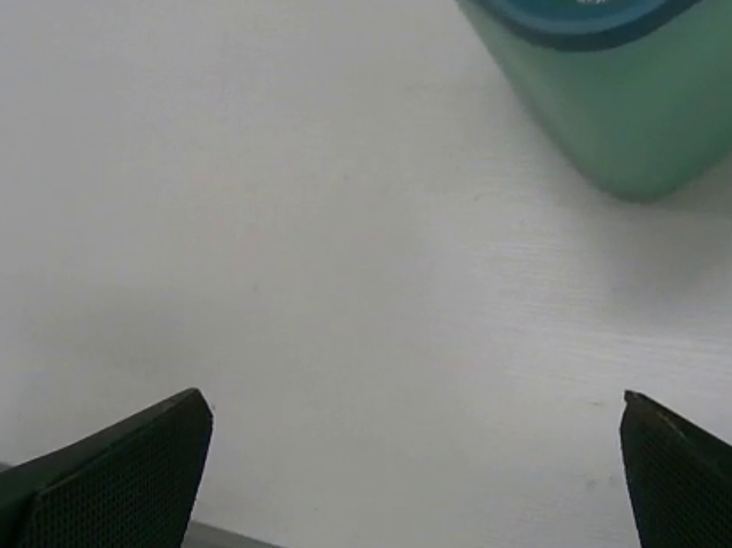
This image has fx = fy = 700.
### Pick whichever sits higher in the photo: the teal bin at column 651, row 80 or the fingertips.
the teal bin at column 651, row 80

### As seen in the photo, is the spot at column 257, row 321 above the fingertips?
yes

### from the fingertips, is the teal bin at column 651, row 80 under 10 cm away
no

